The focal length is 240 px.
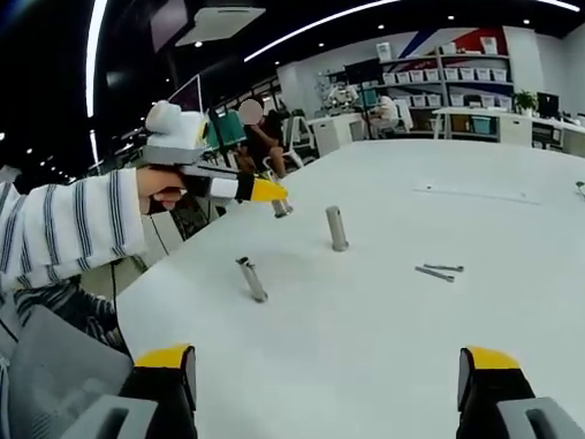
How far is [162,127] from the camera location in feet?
0.763

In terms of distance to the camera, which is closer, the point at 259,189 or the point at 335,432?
the point at 335,432

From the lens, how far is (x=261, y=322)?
269 millimetres

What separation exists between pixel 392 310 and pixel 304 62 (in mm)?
6452

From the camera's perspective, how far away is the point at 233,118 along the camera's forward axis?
5.910 feet

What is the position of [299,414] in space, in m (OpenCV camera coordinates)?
(0.002, 0.159, 0.155)

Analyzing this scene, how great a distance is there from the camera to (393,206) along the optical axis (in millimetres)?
433

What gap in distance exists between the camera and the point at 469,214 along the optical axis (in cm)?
33.5

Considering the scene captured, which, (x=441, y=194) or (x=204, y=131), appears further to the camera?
(x=441, y=194)

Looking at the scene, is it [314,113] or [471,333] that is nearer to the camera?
[471,333]

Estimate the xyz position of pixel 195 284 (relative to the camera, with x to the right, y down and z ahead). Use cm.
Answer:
(-16.8, 10.6, 38.5)

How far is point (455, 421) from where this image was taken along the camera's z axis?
10.2 cm

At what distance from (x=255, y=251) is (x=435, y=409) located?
1.186 ft

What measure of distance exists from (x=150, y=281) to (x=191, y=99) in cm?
53.2

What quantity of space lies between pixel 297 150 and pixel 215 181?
354.1 centimetres

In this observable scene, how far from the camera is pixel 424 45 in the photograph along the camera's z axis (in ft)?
11.334

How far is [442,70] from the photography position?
3.300m

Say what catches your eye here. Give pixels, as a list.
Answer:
- striped sleeve (59, 232)
